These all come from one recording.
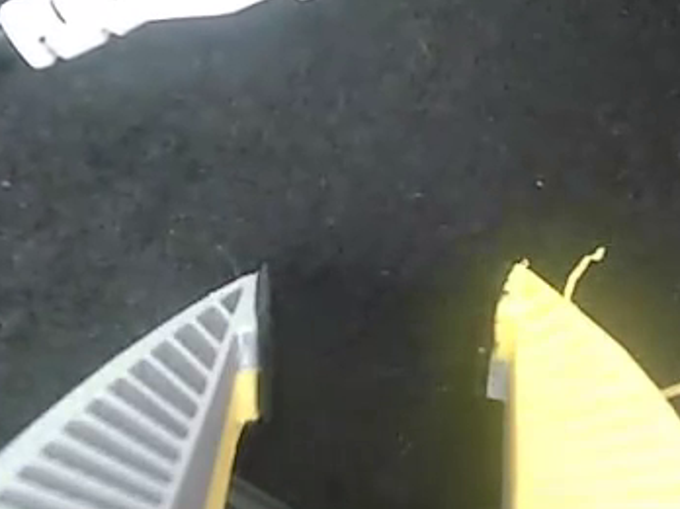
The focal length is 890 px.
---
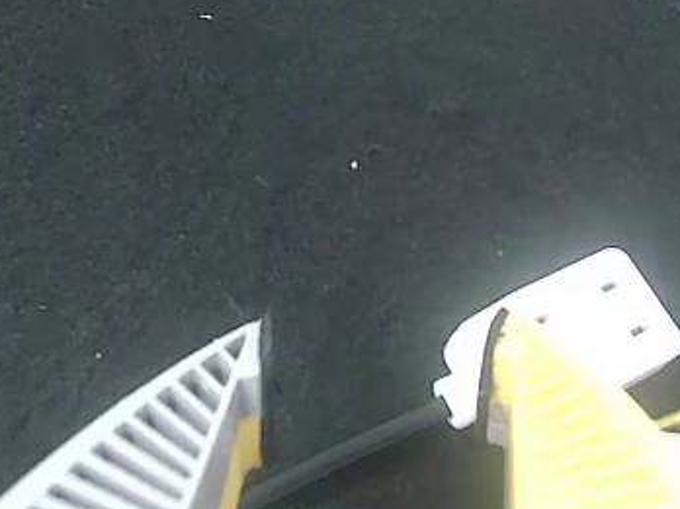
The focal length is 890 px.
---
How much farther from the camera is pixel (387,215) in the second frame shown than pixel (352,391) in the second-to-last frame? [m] 0.096 metres.
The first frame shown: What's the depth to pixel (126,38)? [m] 0.119 metres.
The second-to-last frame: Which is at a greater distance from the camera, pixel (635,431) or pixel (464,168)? Pixel (464,168).
